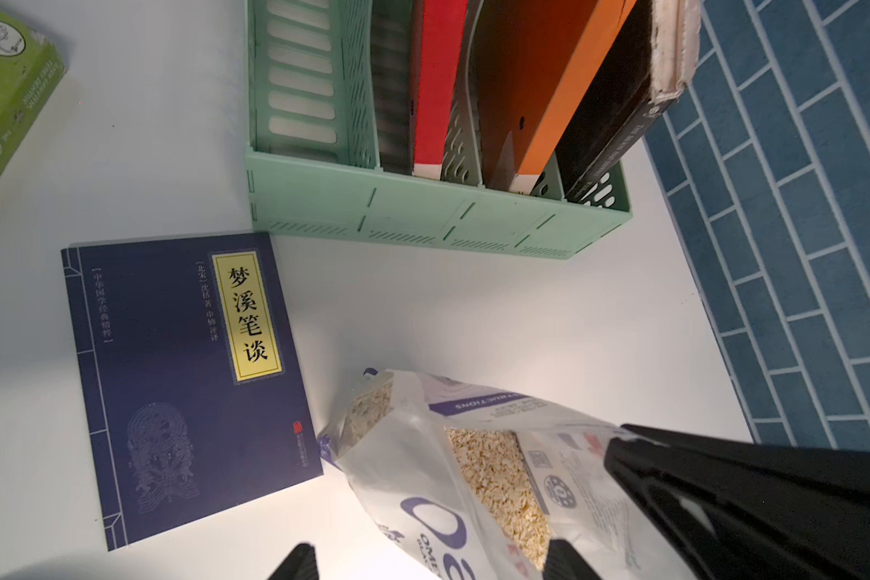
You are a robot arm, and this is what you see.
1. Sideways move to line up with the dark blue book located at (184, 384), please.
left 169 millimeters
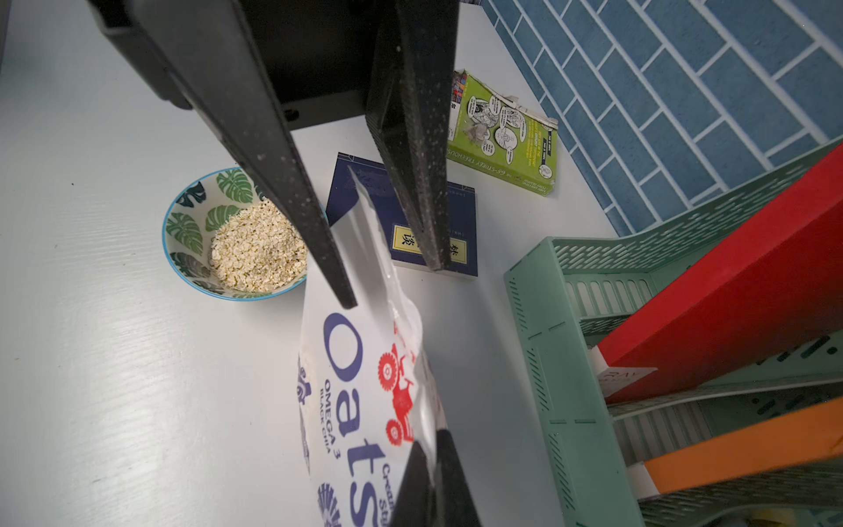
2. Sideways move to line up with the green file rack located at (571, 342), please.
right 133 millimeters
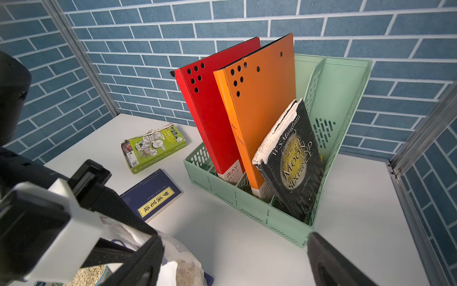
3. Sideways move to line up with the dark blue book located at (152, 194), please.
left 226 millimeters
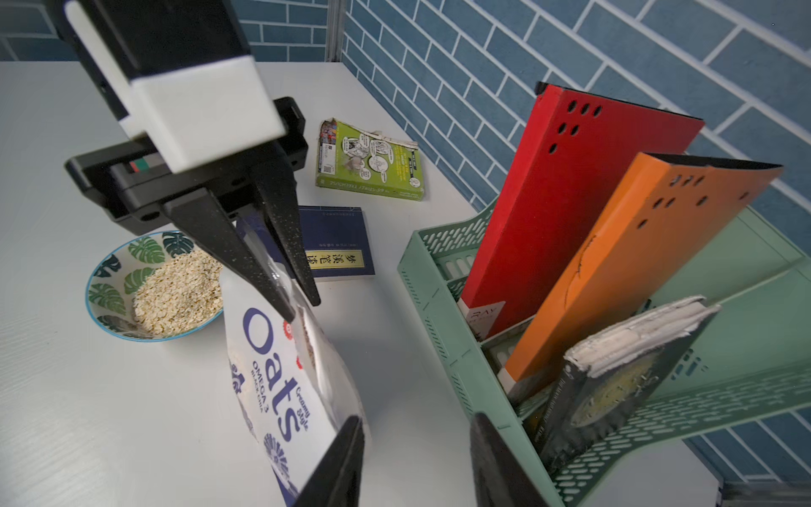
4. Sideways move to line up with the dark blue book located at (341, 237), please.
left 112 millimeters
